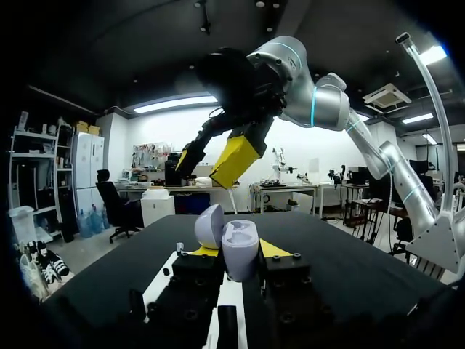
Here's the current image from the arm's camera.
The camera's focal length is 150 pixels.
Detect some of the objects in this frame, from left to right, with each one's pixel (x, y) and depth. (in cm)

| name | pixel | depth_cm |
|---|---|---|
| black office chair | [120, 212] | 158.2 |
| white desk | [128, 188] | 235.8 |
| white cabinet | [153, 210] | 192.3 |
| white desk | [301, 189] | 227.2 |

